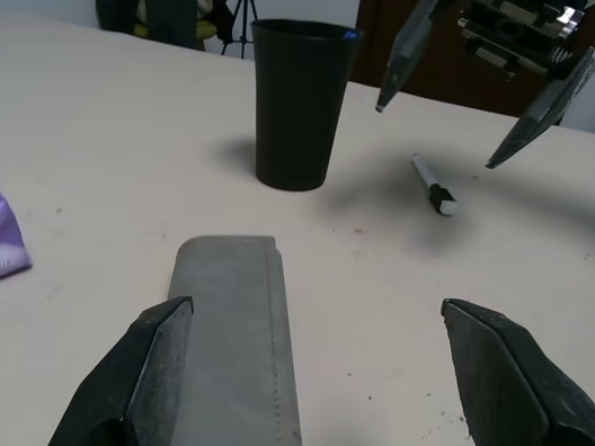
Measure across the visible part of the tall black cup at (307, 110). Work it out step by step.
True size: about 13.3 cm
Edges: (307, 21), (307, 189)
Size in the image = 189 - 21 = 168 px
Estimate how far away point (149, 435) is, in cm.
8.3
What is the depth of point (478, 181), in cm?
40.5
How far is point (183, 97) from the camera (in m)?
0.540
